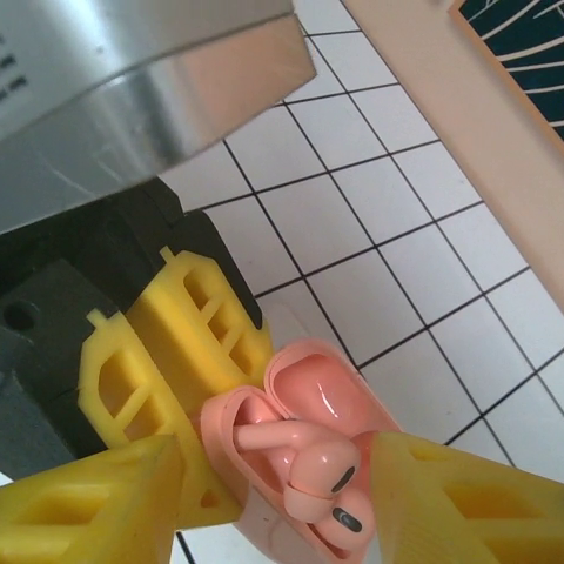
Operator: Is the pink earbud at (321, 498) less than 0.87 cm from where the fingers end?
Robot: no
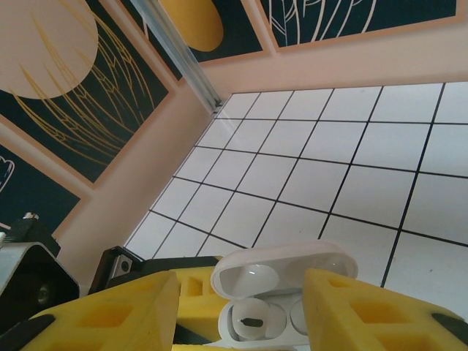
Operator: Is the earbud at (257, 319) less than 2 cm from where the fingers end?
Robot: no
